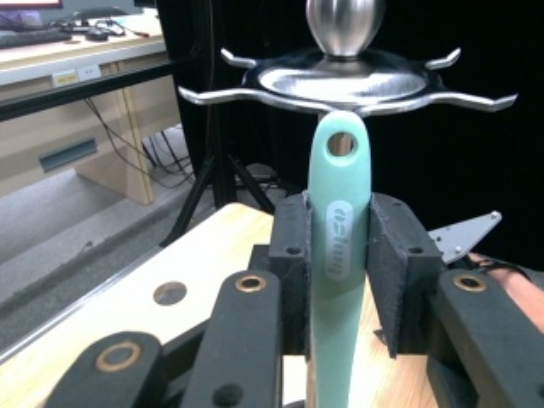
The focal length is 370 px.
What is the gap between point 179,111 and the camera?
1.649 meters

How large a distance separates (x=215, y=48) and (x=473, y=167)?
936mm

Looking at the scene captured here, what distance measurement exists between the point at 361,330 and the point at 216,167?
1.197 meters

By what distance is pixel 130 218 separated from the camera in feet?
5.654

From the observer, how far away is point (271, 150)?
1.768m

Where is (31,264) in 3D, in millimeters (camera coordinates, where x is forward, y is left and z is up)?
(1489, 921, -232)

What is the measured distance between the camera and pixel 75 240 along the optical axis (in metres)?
1.597

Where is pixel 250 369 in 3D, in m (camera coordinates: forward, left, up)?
(0.051, 0.003, -0.023)

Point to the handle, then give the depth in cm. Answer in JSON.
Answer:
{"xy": [340, 247], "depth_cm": 11.0}

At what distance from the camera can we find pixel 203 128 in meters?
1.692

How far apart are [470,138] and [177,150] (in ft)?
5.275

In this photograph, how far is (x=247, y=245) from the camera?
0.657m

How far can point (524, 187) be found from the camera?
980 mm

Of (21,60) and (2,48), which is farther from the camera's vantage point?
(2,48)

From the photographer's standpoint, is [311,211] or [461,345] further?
[311,211]

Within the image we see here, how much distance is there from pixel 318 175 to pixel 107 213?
181.6 centimetres

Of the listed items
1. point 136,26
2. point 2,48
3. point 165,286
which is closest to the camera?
point 165,286

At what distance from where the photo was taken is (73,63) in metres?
1.324
